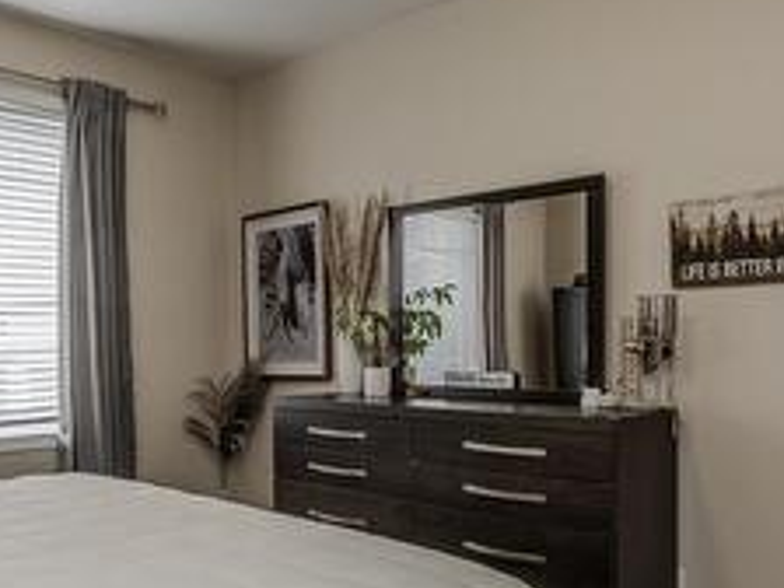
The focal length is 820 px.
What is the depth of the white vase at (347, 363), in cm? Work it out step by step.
Edges: (346, 337), (344, 393)
Actual span ≈ 25.5 cm
Span in pixels = sqrt((346 - 344)^2 + (393 - 337)^2) = 56 px
Depth = focal length * actual span / span in pixels = 820 * 25.5 / 56 = 373.4 cm
